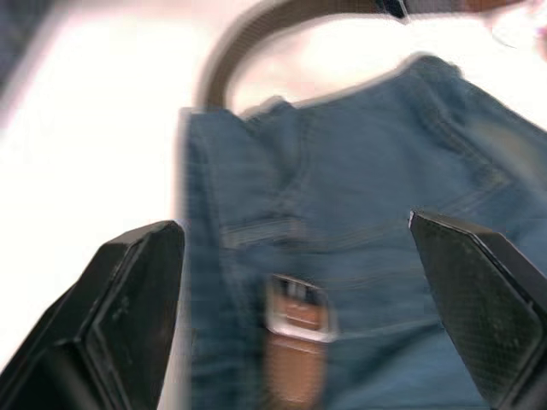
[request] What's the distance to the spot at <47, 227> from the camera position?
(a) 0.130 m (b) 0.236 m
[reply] (b)
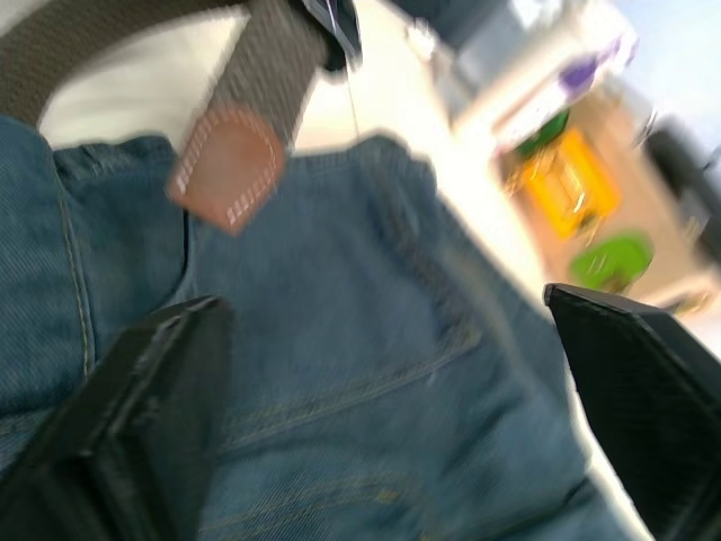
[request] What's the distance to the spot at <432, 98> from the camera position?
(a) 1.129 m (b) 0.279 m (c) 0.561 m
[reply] (c)
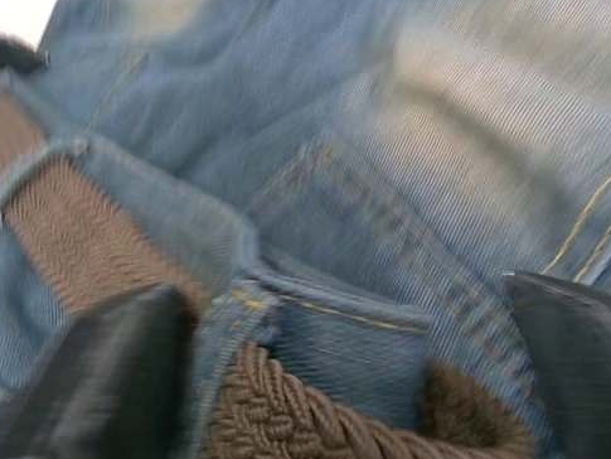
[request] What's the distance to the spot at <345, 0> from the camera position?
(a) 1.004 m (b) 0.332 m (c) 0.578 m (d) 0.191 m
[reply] (d)
